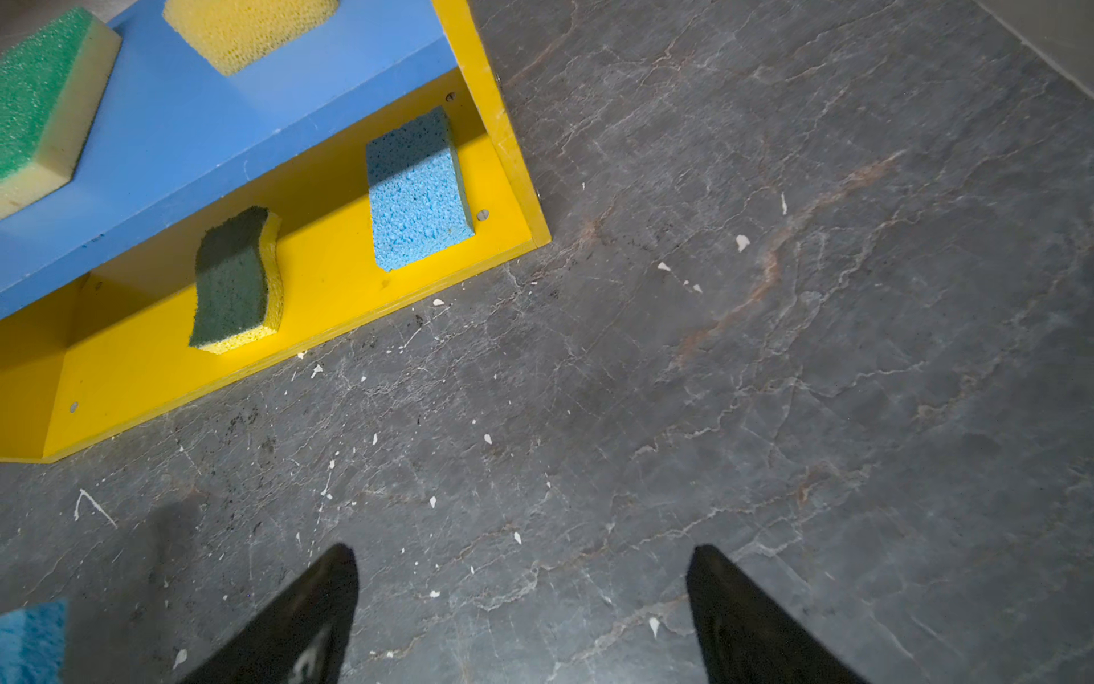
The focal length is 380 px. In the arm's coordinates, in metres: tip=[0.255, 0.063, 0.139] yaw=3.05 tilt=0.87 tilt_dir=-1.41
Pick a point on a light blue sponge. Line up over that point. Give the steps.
Light blue sponge: at (416, 181)
Going straight down, the gripper lands at: (596, 530)
Offset right in the image: about -0.123 m
Offset up in the image: about 0.231 m
Image right, in the arm's axes = (cos(yaw), sin(yaw)) = (cos(3.05), sin(3.05)) = (-0.996, 0.091)
Image up, in the arm's axes = (-sin(yaw), cos(yaw)) = (-0.091, -0.996)
Move = offset right * image right + offset up * image up = -0.123 * (-0.996, 0.091) + 0.231 * (-0.091, -0.996) = (0.101, -0.241) m
Target = tip + move = (0.255, 0.063) + (0.101, -0.241) = (0.356, -0.178) m
Distance to move = sqrt(0.101^2 + (-0.241)^2) = 0.261 m
Lined up before the move (within 0.02 m)? 0.261 >= 0.02, so no
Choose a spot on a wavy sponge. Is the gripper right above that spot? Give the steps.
Wavy sponge: at (233, 32)
Going straight down, the gripper lands at: (596, 530)
Offset right in the image: about -0.133 m
Offset up in the image: about 0.200 m
Image right, in the arm's axes = (cos(yaw), sin(yaw)) = (cos(3.05), sin(3.05)) = (-0.996, 0.091)
Image up, in the arm's axes = (-sin(yaw), cos(yaw)) = (-0.091, -0.996)
Move = offset right * image right + offset up * image up = -0.133 * (-0.996, 0.091) + 0.200 * (-0.091, -0.996) = (0.114, -0.211) m
Target = tip + move = (0.255, 0.063) + (0.114, -0.211) = (0.369, -0.148) m
Distance to move = sqrt(0.114^2 + (-0.211)^2) = 0.240 m
Lined up (within 0.02 m)? 0.240 >= 0.02, so no
